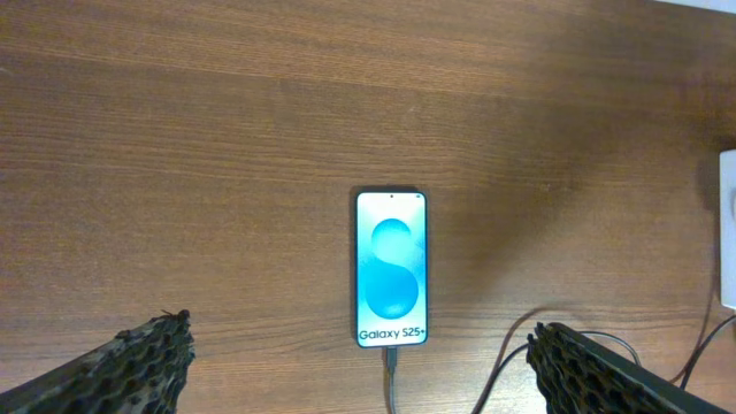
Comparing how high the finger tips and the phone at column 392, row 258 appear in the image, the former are lower.
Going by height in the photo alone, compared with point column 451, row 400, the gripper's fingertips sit higher.
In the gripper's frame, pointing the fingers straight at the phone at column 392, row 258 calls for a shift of 1.0 inches right and 5.7 inches down.
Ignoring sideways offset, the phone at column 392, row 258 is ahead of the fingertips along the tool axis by 10.0 inches.
